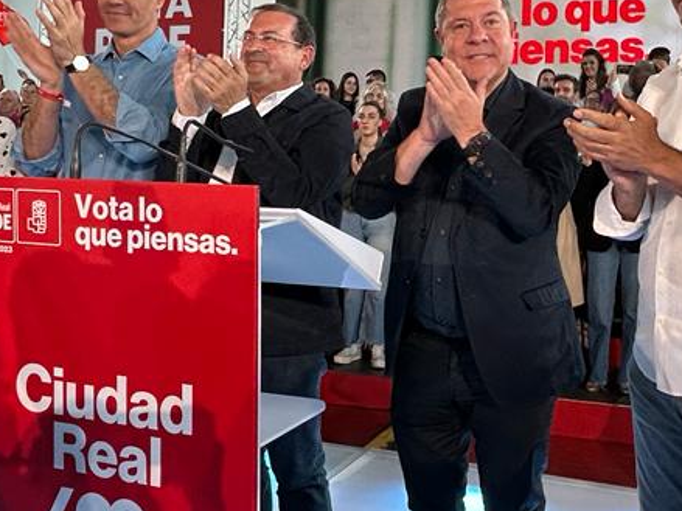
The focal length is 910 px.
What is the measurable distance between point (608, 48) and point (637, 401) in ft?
15.2

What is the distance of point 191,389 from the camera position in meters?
1.16

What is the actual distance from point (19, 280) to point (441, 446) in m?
0.93

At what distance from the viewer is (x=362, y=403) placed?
4617 mm

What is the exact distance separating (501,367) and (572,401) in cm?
261

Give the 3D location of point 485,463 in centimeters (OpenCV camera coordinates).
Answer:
(29, 40, 183)

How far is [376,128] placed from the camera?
5346 millimetres

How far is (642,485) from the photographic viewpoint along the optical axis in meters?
1.72

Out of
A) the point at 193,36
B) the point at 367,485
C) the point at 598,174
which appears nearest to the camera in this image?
the point at 367,485

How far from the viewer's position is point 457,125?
1.60 meters

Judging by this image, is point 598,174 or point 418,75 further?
point 418,75

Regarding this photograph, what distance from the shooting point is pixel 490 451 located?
5.94 ft

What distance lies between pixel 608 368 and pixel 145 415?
3.74 meters

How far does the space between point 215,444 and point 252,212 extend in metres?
0.29

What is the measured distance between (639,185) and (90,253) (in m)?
0.98

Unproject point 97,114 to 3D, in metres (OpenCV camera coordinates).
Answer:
(-0.55, -0.33, 2.12)

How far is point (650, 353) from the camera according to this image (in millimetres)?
1643

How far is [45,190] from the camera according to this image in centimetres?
123

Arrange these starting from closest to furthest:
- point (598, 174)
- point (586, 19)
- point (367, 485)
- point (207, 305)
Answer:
point (207, 305), point (367, 485), point (598, 174), point (586, 19)

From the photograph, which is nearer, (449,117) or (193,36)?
(449,117)

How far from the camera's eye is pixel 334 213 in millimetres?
2232

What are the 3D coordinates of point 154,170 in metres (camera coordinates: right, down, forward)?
(-0.44, -0.21, 2.23)

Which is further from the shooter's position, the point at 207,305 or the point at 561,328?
the point at 561,328
